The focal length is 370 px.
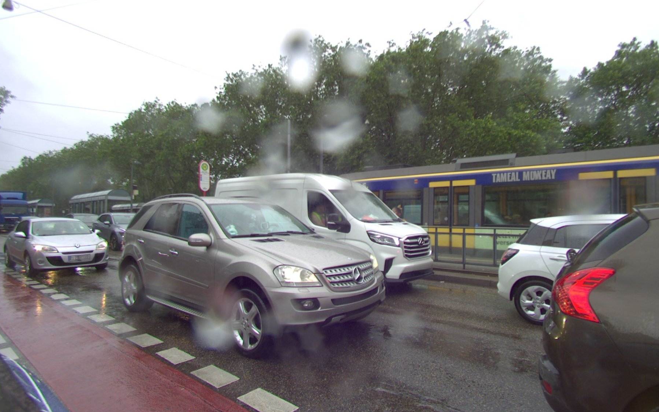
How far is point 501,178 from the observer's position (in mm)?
10953

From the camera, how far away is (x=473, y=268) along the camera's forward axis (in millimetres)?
8802

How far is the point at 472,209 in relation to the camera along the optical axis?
11.5 m

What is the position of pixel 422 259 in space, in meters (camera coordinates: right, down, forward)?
(1.76, 0.99, 6.91)

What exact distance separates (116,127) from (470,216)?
7632 cm

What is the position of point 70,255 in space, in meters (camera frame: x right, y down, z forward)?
(-6.45, 1.21, 9.03)

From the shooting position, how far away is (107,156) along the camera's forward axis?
6115 cm

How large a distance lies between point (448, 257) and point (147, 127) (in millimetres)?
64213

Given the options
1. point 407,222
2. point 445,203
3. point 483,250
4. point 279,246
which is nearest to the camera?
point 279,246

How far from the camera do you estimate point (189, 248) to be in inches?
176

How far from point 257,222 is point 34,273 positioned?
653cm

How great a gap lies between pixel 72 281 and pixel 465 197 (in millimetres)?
11038

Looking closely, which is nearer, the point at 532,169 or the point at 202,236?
the point at 202,236

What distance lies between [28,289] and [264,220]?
18.0ft

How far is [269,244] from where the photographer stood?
4.00 metres

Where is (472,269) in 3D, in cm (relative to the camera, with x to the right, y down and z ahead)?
(334, 145, 858)

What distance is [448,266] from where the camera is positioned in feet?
29.9

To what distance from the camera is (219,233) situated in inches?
170

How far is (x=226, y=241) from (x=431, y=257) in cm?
442

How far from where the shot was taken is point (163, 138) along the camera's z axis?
5361cm

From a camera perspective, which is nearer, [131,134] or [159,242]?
[159,242]

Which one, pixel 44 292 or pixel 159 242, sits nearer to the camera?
pixel 159 242

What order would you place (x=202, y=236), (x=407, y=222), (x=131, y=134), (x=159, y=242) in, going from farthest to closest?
(x=131, y=134), (x=407, y=222), (x=159, y=242), (x=202, y=236)
